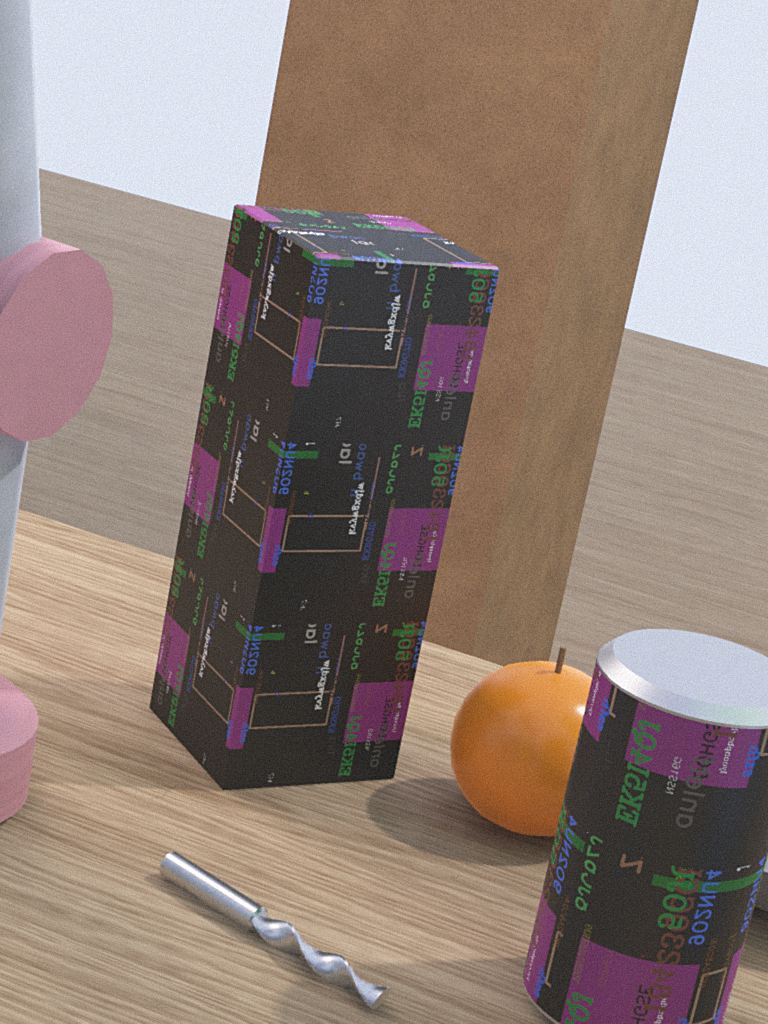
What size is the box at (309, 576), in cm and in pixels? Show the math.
Real size ~ 21.5 cm
Opposite edges: (274, 786), (370, 214)
Apparent size = sqrt((370 - 274)**2 + (786 - 214)**2) = 580 px
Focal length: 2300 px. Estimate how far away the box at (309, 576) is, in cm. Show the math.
Depth = focal length * real size / apparent size = 2300 * 21.5 / 580 = 85.3 cm
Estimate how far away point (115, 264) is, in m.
5.14
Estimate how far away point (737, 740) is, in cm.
68.1
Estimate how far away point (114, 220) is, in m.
5.55
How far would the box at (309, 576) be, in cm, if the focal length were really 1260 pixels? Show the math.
Depth = focal length * real size / apparent size = 1260 * 21.5 / 580 = 46.7 cm
